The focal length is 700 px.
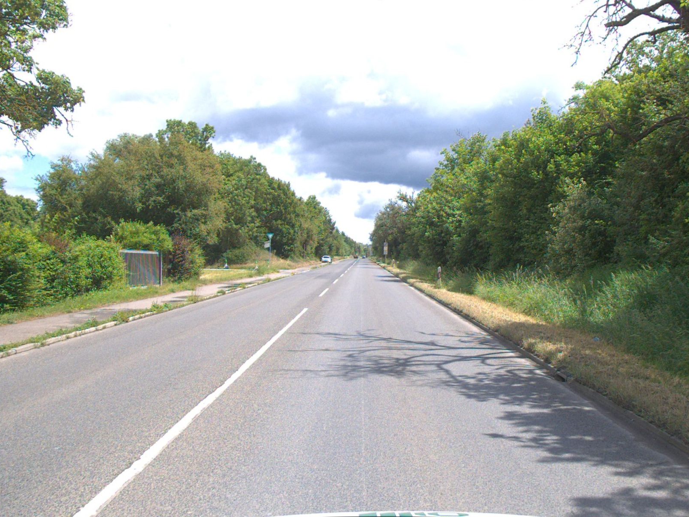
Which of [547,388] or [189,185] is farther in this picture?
[189,185]

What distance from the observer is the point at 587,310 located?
661 inches

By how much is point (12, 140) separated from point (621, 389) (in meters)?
13.9

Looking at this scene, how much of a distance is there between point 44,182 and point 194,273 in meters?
9.81

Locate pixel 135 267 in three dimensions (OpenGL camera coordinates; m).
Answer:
(-9.10, -0.39, -30.80)

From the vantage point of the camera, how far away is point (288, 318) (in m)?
17.1

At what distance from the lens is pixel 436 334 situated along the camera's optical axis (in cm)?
1393

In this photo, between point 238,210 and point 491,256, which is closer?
point 491,256

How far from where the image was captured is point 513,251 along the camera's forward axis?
3306 cm

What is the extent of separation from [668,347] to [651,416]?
426 cm

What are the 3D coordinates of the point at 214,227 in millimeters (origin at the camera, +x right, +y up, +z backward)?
(-7532, 1715, -40757)

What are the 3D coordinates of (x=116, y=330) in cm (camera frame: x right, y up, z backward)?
(-520, -155, -1613)

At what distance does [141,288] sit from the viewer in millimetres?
28525

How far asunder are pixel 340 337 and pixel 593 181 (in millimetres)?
16372

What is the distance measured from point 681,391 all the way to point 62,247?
1933 centimetres

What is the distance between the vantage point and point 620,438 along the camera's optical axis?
599 centimetres

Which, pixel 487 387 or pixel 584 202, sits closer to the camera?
pixel 487 387

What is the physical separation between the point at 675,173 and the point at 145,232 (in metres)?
24.4

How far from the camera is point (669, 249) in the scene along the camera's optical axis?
17.0m

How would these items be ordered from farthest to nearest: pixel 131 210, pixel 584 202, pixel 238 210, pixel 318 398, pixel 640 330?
pixel 238 210, pixel 131 210, pixel 584 202, pixel 640 330, pixel 318 398

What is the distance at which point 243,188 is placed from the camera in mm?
80594

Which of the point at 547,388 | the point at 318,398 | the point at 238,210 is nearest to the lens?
the point at 318,398

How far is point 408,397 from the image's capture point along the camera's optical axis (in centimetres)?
758
